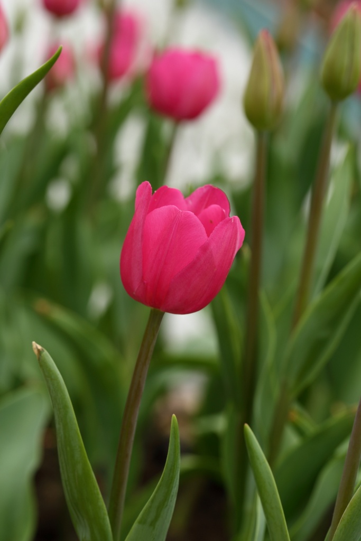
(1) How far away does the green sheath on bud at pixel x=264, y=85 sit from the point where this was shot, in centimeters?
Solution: about 55.3cm
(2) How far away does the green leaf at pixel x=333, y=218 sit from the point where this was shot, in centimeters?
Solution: about 62.3cm
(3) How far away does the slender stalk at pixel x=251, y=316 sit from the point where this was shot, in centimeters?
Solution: about 60.7cm
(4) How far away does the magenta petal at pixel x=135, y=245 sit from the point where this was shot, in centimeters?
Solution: about 44.2cm
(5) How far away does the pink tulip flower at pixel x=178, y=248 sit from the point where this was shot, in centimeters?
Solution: about 44.3cm
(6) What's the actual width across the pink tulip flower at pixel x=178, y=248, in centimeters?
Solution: about 5.7cm
